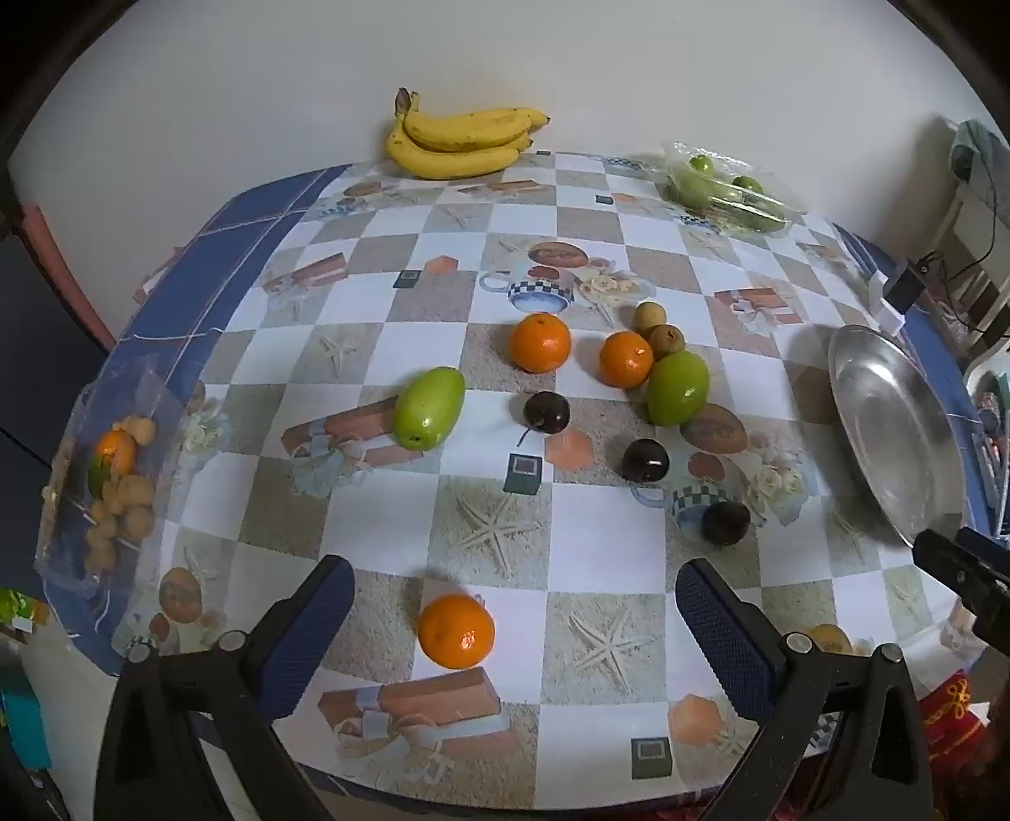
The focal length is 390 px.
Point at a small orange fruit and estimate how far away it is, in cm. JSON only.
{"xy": [454, 625], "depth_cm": 16.0}
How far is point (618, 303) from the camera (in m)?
0.294
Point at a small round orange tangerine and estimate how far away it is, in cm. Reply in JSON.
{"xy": [625, 354], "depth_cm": 23.3}
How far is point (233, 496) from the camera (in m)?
0.219
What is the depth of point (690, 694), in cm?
16.2
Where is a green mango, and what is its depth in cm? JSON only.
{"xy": [426, 412], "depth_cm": 21.2}
